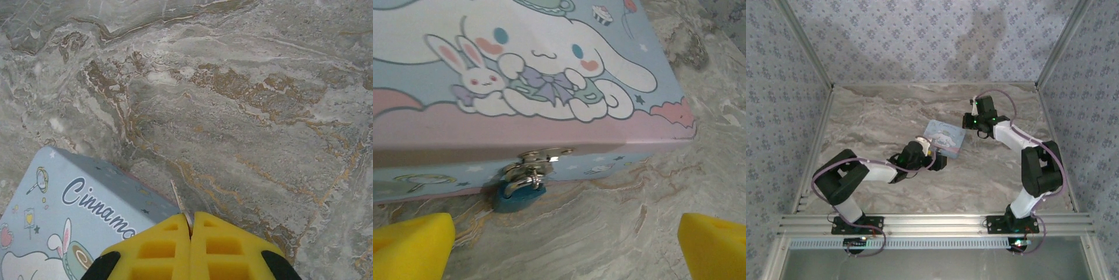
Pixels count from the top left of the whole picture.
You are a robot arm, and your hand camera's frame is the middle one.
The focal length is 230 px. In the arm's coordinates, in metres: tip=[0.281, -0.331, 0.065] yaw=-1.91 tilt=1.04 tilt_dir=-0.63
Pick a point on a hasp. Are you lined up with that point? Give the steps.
Hasp: pixel (542, 156)
Going straight down, the gripper lands at: (528, 240)
Offset right in the image ~ -0.016 m, ignoring height (the point only appears right of the landing spot because of the viewpoint)
Offset up in the image ~ 0.023 m
Image right, in the arm's axes = (cos(yaw), sin(yaw)) = (cos(-1.91), sin(-1.91)) = (-0.333, -0.943)
Image up, in the arm's axes = (-sin(yaw), cos(yaw)) = (0.943, -0.333)
Move = offset right * image right + offset up * image up = -0.016 * (-0.333, -0.943) + 0.023 * (0.943, -0.333) = (0.027, 0.007) m
New position = tip + move = (0.281, -0.331) + (0.027, 0.007) = (0.308, -0.324) m
Length of the move = sqrt(0.027**2 + 0.007**2) = 0.028 m
Lined up (within 0.02 m)? 0.028 >= 0.02, so no
